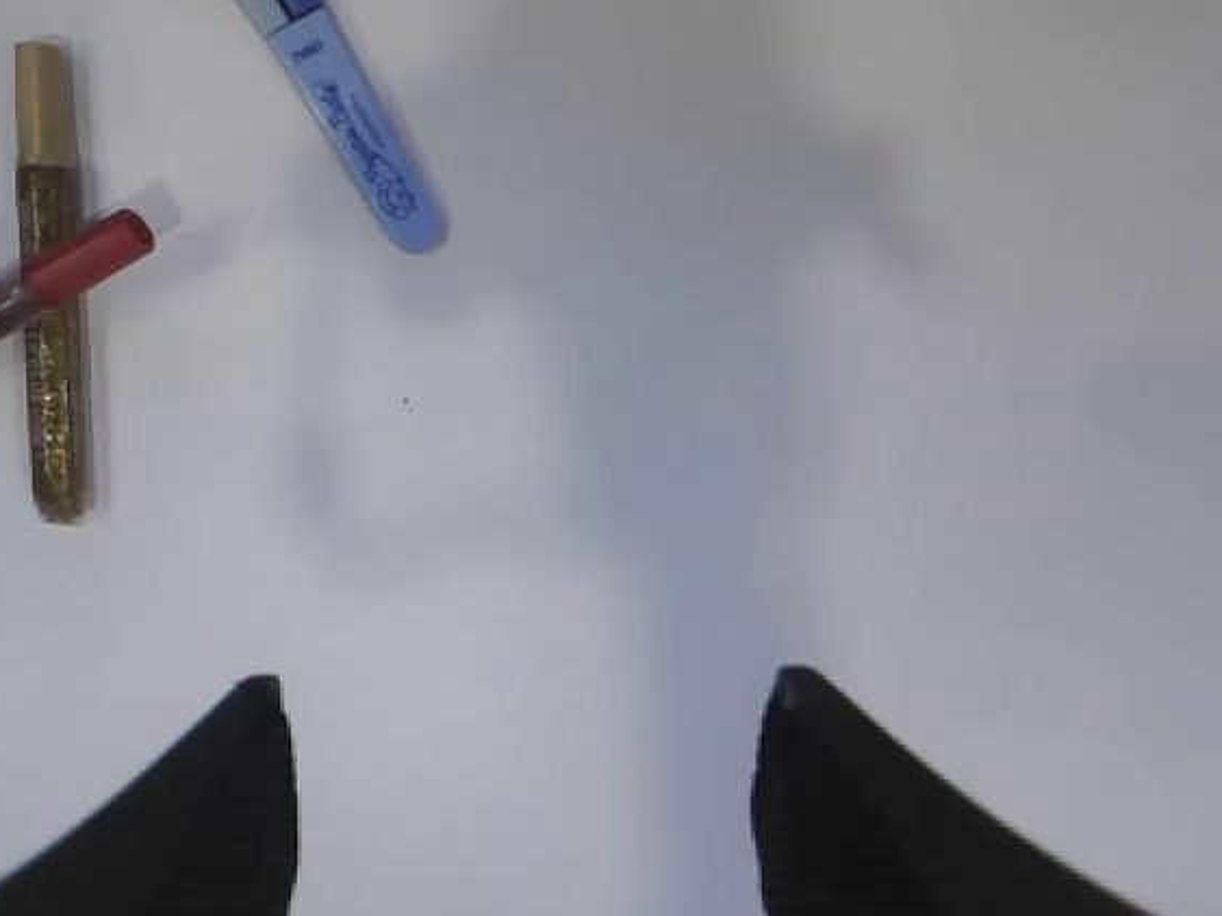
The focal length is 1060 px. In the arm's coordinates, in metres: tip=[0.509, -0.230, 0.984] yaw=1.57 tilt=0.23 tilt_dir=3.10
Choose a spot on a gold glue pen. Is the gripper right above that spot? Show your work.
Gold glue pen: pixel (46, 148)
Where the gripper would land: (501, 435)
Offset right in the picture ≈ -0.121 m
Offset up in the picture ≈ 0.079 m
Picture right, in the arm's axes = (cos(yaw), sin(yaw)) = (cos(1.57), sin(1.57)) = (0.001, 1.000)
Picture up, in the arm's axes = (-sin(yaw), cos(yaw)) = (-1.000, 0.001)
Move = offset right · picture right + offset up · picture up = -0.121 · (0.001, 1.000) + 0.079 · (-1.000, 0.001) = (-0.079, -0.121) m
New position = tip + move = (0.509, -0.230) + (-0.079, -0.121) = (0.430, -0.351) m
Length of the move = √((-0.079)² + (-0.121)²) = 0.145 m
Lined up (within 0.02 m)? 0.145 ≥ 0.02, so no
